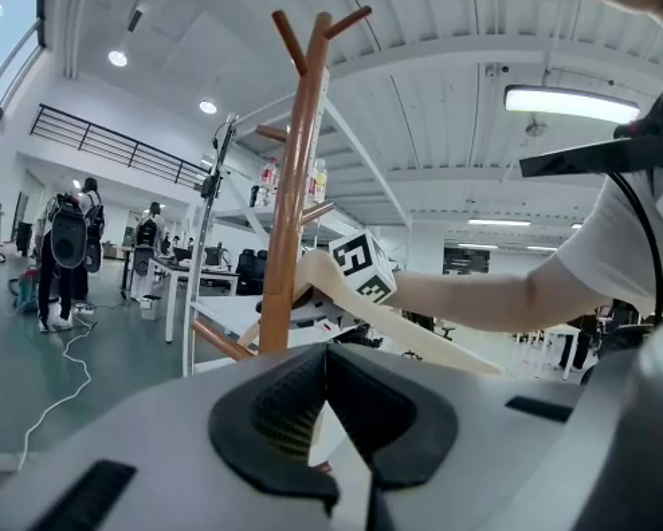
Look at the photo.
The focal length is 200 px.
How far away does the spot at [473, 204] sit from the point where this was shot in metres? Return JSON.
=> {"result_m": 3.75}
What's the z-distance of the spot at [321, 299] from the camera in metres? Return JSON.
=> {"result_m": 0.28}
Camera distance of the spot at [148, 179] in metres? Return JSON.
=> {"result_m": 3.39}
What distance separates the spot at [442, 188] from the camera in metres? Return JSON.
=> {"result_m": 3.33}
